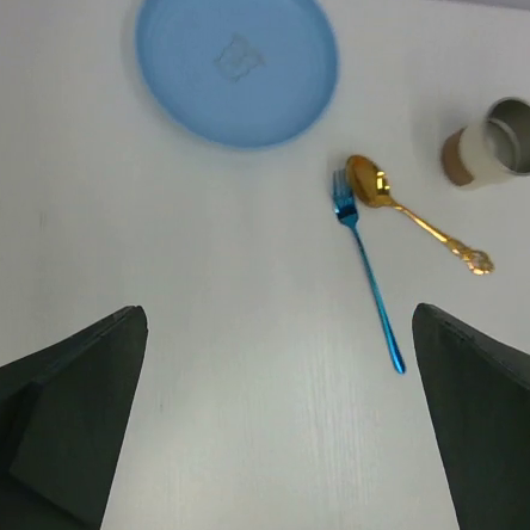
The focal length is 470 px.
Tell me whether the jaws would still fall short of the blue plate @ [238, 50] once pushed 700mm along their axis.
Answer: No.
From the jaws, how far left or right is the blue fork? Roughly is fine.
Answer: Right by 69mm.
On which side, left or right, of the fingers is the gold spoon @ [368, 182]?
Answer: Right.
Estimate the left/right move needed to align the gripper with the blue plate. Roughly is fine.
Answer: Left by 41mm.
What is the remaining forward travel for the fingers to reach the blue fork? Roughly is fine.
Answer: Roughly 256mm.
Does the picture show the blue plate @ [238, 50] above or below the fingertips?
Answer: Above.
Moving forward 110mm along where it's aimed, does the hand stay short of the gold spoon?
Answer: Yes.
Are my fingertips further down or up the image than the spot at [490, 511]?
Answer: Up.
